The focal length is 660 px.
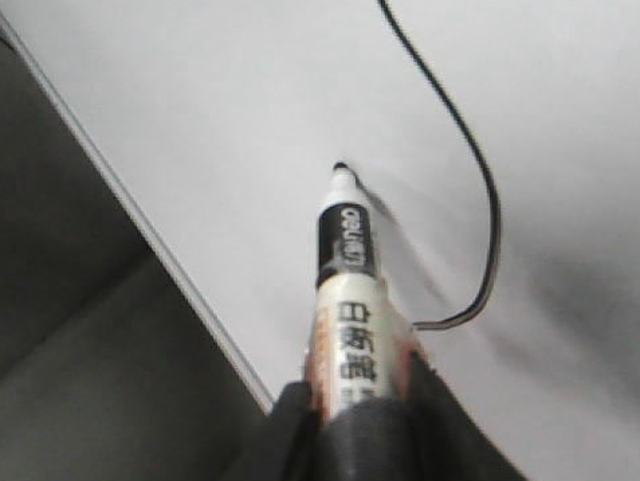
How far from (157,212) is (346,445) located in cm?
31.1

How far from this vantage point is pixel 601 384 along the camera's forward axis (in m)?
0.14

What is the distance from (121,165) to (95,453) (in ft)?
2.87

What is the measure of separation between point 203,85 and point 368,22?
109mm

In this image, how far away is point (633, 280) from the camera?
0.13m

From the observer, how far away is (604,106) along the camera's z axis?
117 millimetres

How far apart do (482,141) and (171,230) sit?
258 millimetres

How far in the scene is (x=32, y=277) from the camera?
3.758 feet

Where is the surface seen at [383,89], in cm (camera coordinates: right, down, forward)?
(1.6, -3.8, 16.7)

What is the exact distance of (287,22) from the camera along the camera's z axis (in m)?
0.19

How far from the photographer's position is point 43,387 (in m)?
1.23

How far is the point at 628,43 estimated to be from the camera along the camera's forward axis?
0.11m

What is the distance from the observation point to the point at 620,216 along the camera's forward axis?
0.403 feet

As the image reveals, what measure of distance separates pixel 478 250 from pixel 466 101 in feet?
0.12

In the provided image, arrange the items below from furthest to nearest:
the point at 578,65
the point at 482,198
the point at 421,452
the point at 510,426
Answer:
1. the point at 510,426
2. the point at 482,198
3. the point at 578,65
4. the point at 421,452

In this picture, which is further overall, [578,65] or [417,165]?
[417,165]

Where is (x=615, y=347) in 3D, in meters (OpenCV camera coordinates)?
(0.062, 0.022, 0.136)

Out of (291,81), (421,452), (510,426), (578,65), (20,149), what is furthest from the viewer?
(20,149)

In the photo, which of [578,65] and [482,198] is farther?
[482,198]

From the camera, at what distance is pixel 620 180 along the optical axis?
12.0 centimetres

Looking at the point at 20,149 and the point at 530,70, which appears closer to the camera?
the point at 530,70

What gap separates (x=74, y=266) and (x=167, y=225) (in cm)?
88.9

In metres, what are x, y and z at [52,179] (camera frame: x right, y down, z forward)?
(-0.400, -0.091, 1.025)
